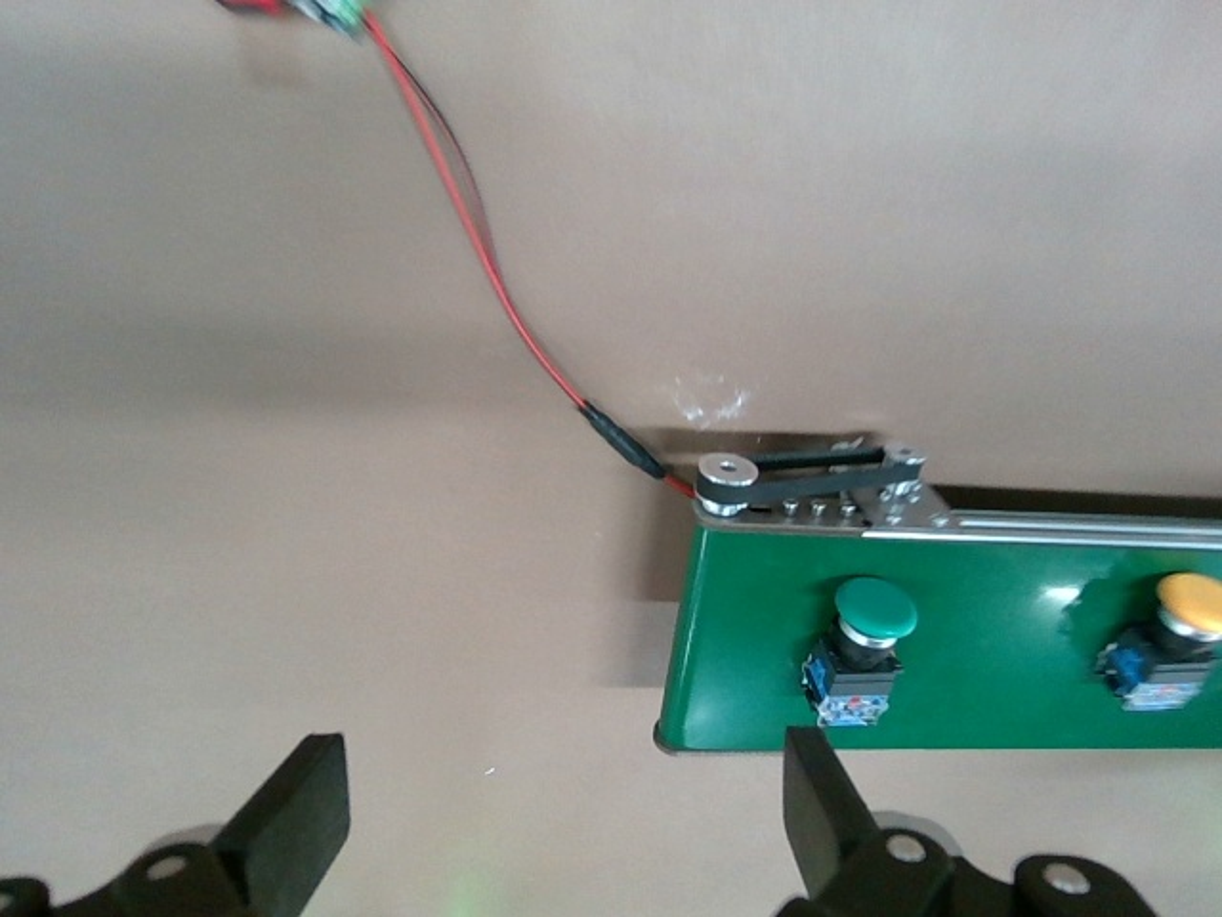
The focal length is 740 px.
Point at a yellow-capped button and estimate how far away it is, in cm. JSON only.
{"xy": [1190, 597], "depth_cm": 37.3}
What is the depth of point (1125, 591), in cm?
38.3
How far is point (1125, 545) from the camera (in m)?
0.369
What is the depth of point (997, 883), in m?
0.105
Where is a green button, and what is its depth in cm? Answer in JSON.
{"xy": [871, 602], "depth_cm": 35.8}
